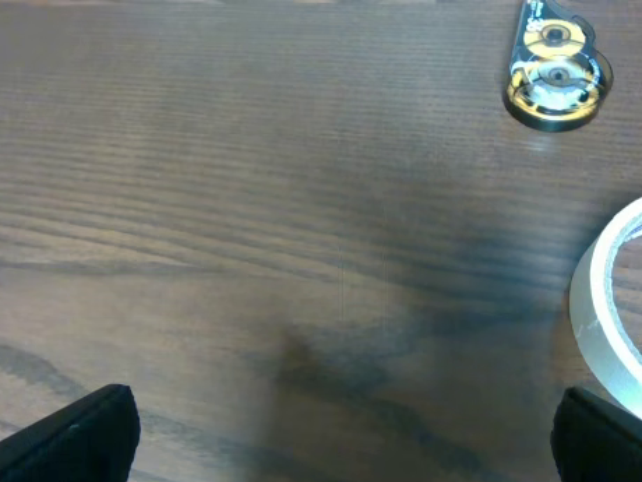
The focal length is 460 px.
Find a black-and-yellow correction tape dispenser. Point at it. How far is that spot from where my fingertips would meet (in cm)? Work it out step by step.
Where the fingertips would meet: pixel (337, 412), depth ≈ 9.5 cm
Black-and-yellow correction tape dispenser: pixel (558, 70), depth ≈ 21.3 cm
Forward = object depth - fingertip depth = 21.3 - 9.5 = 11.8 cm
Right of the fingertips ≈ 10.4 cm
Down from the fingertips ≈ -12.0 cm
Total distance = √(forward² + right² + down²) = √(11.8² + 10.4² + (-12.0)²) = 19.8 cm
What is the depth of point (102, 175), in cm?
23.9
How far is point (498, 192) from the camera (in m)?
0.20
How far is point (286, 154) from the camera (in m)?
0.23
